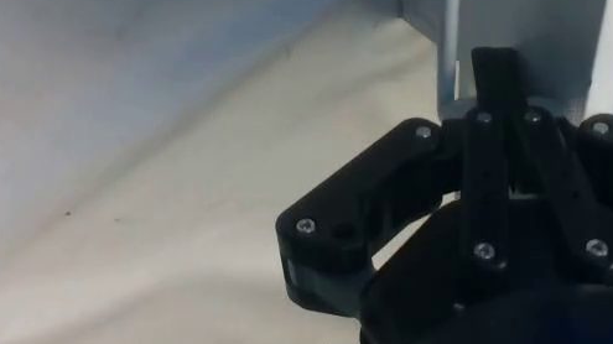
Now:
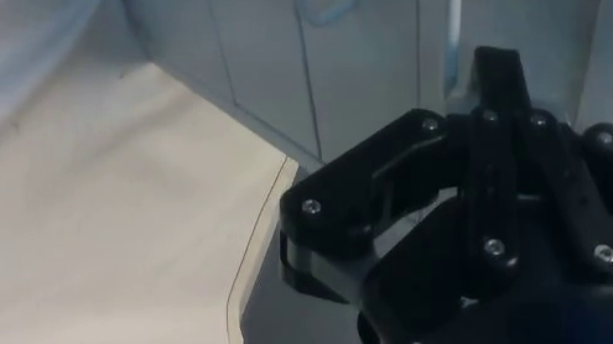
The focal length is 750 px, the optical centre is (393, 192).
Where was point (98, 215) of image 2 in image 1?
[325, 151]
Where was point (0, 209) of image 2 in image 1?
[257, 125]
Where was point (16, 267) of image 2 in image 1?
[254, 182]
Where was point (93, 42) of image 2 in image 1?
out of view
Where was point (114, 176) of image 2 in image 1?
[347, 117]
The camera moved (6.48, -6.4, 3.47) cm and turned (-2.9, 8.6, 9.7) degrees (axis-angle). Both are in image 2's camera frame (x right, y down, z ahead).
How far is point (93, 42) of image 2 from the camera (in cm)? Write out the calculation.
In image 1: out of view, so can't triangulate
Depth by eye: about 48.4 cm
